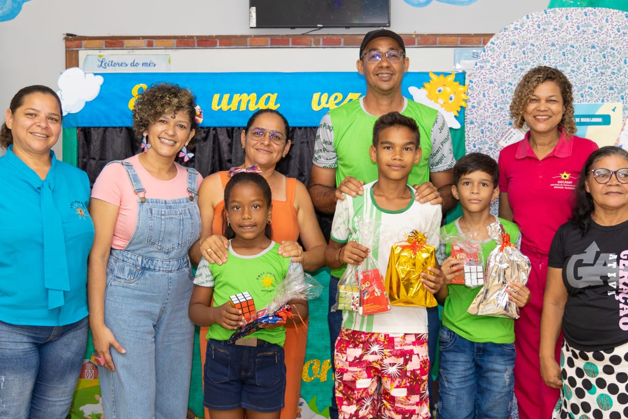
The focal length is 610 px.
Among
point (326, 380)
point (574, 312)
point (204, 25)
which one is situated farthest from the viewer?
point (204, 25)

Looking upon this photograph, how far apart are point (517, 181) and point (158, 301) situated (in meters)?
1.74

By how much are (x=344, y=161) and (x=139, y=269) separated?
107 centimetres

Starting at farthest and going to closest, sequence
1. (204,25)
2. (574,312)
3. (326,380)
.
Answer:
1. (204,25)
2. (326,380)
3. (574,312)

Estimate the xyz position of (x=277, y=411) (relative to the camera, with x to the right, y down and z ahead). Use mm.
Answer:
(-156, 861, 2599)

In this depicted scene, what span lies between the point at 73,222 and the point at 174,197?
1.45ft

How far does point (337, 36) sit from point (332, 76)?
3.18ft

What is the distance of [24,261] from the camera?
2.52 m

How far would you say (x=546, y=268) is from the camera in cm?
279

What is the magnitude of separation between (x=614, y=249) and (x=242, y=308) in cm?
153

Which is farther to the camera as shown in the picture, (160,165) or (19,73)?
(19,73)

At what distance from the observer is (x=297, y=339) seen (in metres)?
2.85

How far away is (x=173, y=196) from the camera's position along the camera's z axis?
2.80m

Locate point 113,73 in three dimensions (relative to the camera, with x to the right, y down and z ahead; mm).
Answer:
(-1127, -760, 3506)

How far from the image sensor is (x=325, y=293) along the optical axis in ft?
10.8

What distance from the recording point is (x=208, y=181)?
292 cm

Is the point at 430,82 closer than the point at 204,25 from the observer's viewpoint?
Yes

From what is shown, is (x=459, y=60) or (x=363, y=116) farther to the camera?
(x=459, y=60)

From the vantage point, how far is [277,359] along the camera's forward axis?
2600 millimetres

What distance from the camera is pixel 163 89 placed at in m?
2.84

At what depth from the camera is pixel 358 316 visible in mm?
2610

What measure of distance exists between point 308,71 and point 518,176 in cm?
160

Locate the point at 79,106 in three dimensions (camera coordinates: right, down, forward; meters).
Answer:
(-1.33, -0.58, 3.54)
